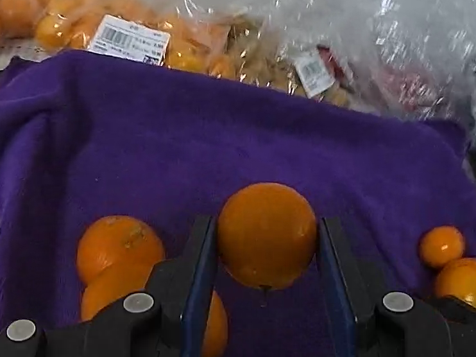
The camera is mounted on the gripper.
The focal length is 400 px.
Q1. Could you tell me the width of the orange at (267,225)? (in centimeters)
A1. Around 2.9 centimeters across.

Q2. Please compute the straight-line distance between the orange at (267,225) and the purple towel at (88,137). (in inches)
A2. Looks like 6.4 inches.

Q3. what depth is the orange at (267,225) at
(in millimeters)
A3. Somewhere near 107 millimeters.

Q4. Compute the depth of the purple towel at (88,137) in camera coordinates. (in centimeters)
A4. Roughly 22.6 centimeters from the viewpoint.

